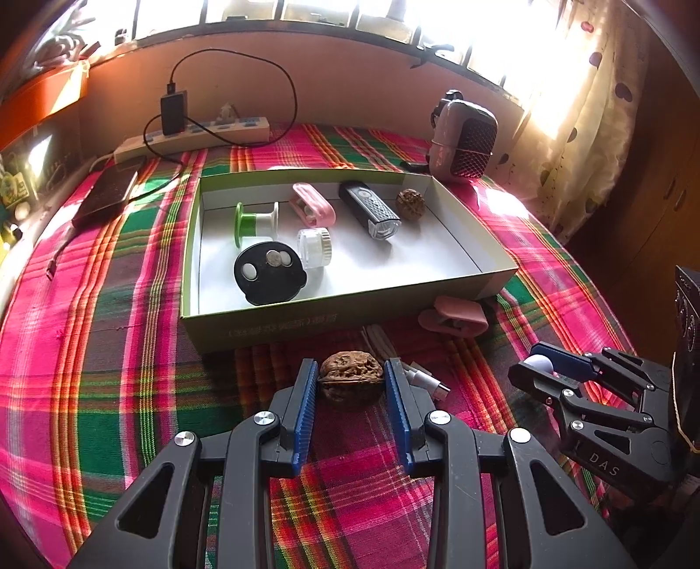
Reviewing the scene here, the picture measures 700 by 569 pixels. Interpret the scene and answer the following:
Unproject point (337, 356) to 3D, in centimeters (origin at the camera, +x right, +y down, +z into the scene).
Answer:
(-0.6, 2.7, 11.8)

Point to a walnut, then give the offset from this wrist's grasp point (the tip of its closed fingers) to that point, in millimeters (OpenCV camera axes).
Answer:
(351,379), offset (1, -1, -22)

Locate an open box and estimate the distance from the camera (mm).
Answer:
(350, 326), 162 mm

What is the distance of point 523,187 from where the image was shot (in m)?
0.626

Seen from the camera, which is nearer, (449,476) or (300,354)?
(449,476)

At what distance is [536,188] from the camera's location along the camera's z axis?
1.961 feet

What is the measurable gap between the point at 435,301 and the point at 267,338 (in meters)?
0.104

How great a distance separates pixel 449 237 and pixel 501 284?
0.080 m

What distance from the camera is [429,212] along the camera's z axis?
0.282m

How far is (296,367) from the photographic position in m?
0.144

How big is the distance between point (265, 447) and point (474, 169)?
17.12 inches

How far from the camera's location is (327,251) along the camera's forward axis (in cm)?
17.5

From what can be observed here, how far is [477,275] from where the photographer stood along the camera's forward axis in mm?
173

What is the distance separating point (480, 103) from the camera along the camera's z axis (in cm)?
48.6

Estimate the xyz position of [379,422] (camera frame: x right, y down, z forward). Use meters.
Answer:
(0.016, 0.067, 0.132)

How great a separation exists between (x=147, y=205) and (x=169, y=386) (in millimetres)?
200

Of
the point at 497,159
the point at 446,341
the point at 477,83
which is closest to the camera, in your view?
the point at 446,341

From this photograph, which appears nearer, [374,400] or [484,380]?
[374,400]

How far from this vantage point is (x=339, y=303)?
13.9 centimetres
